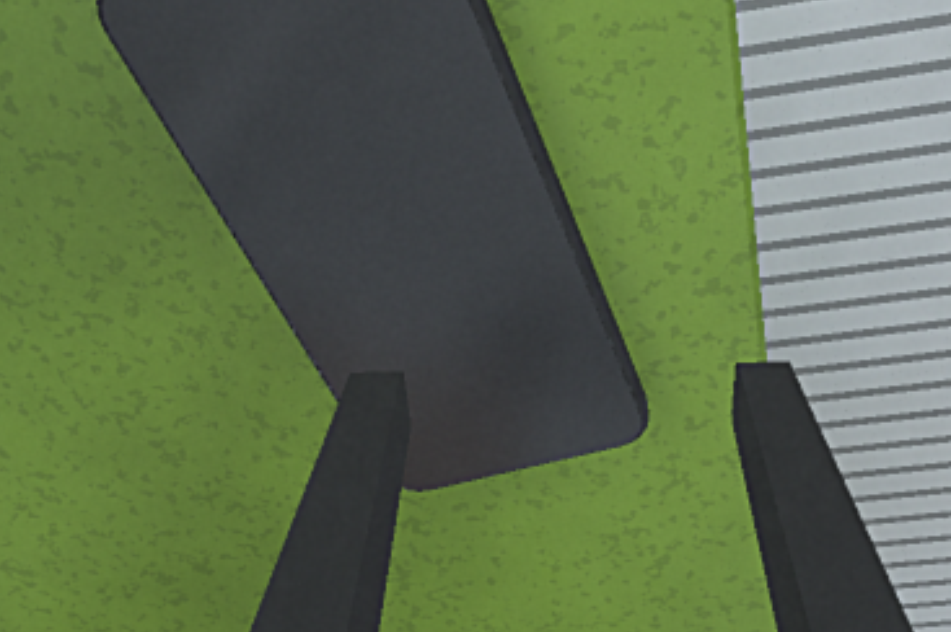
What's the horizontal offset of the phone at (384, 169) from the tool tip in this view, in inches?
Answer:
Left: 1.5 inches
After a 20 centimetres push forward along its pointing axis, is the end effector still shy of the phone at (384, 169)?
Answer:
No
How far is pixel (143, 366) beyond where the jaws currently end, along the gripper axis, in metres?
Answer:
About 0.096 metres
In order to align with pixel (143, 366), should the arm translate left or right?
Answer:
Left
